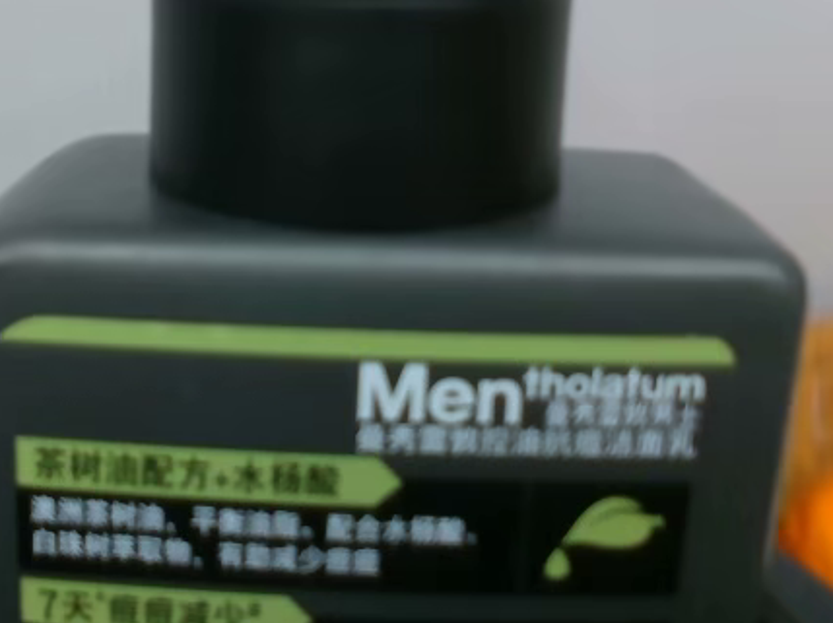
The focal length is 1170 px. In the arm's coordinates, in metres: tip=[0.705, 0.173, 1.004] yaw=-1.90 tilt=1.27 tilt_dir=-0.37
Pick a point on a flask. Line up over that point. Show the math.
Flask: pixel (348, 426)
Spot straight below the gripper: (323, 541)
Error right in the image ≈ -0.005 m (measured parallel to the ground, though from here the point appears right of the landing spot)
Error up in the image ≈ -0.027 m (measured parallel to the ground, though from here the point appears above the landing spot)
Image right, in the arm's axes = (cos(yaw), sin(yaw)) = (cos(-1.90), sin(-1.90)) = (-0.323, -0.946)
Image up, in the arm's axes = (-sin(yaw), cos(yaw)) = (0.946, -0.323)
Move = error right × image right + error up × image up = -0.005 × (-0.323, -0.946) + (-0.027) × (0.946, -0.323) = (-0.024, 0.013) m
Target = tip + move = (0.705, 0.173) + (-0.024, 0.013) = (0.681, 0.186) m
Length of the move = √((-0.024)² + 0.013²) = 0.027 m
Lined up before moving (within 0.02 m)? 0.027 ≥ 0.02, so no
